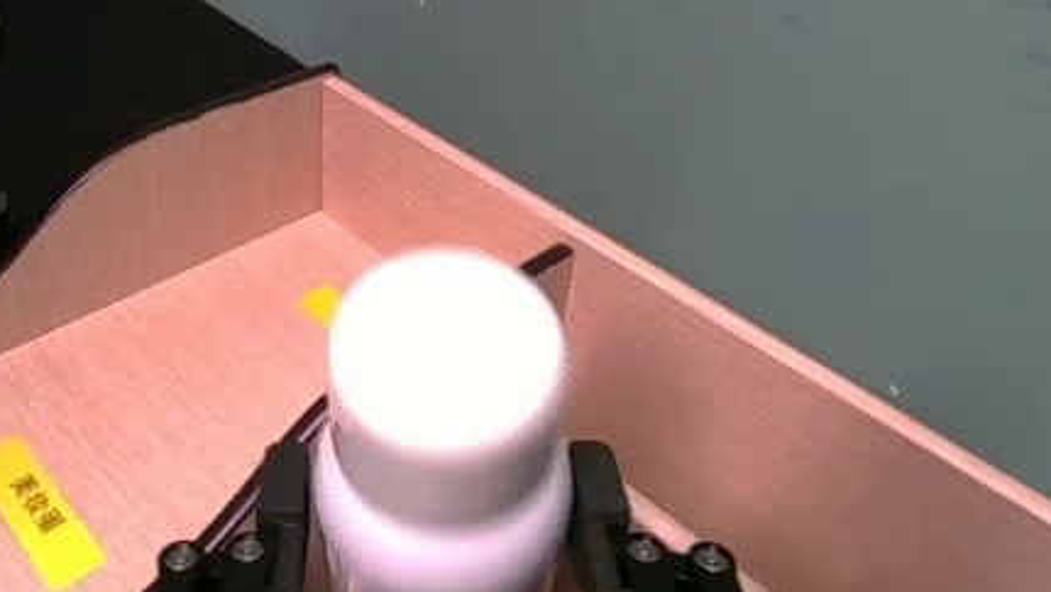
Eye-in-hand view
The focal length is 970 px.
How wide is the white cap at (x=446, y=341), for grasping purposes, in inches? It measures about 1.2 inches.
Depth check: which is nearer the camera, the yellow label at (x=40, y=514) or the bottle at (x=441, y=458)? Going with the bottle.
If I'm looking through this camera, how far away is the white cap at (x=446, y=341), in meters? Looks like 0.133 meters.
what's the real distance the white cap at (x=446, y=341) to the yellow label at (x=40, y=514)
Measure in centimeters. I'd say 15.1 centimeters.
